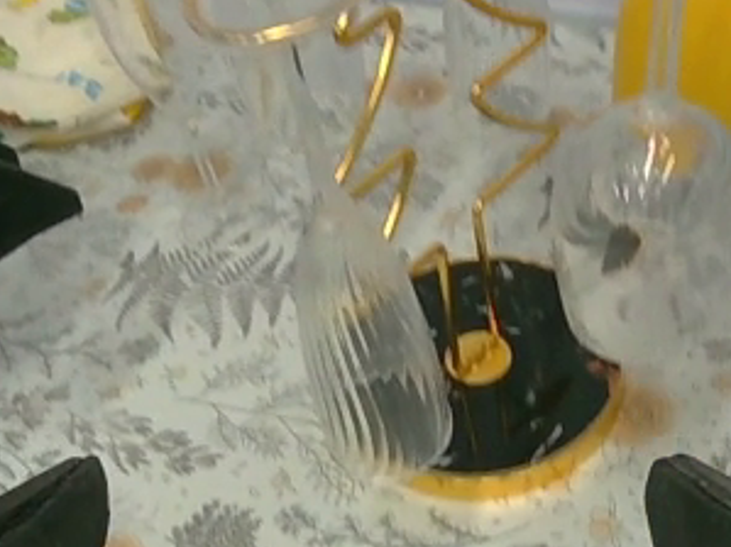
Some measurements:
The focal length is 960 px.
The spot at pixel 160,223 has a depth from the camera of 26.7 inches.
The real-world distance between the spot at pixel 160,223 and the spot at pixel 661,223 is approximately 16.8 inches.
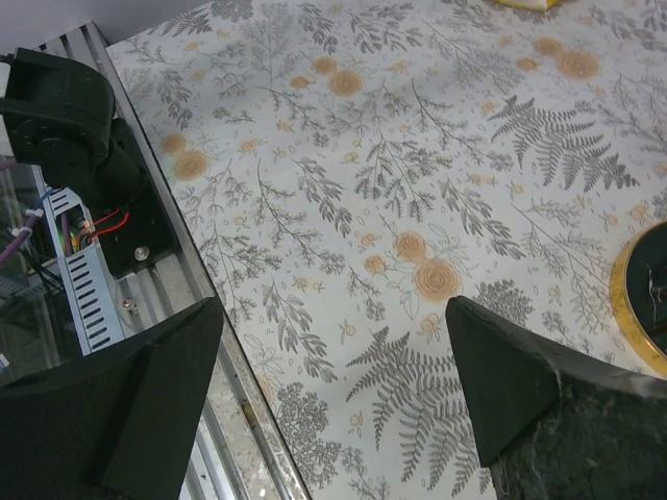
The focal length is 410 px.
The spot at pixel 591,156 has a depth from the camera of 16.1 inches.
The real-world distance between the spot at pixel 229,259 and the spot at pixel 242,48 is approximately 11.7 inches.
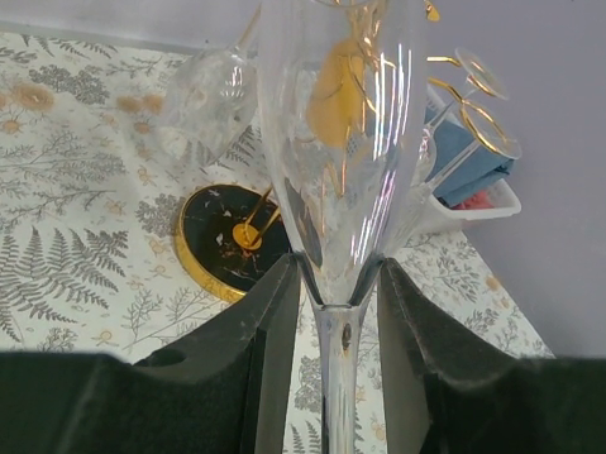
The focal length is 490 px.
The spot at pixel 362,230 has a depth from the camera of 5.5 inches.
The real-world distance between the spot at pixel 440,257 and the spot at pixel 125,189 is approximately 19.1 inches.
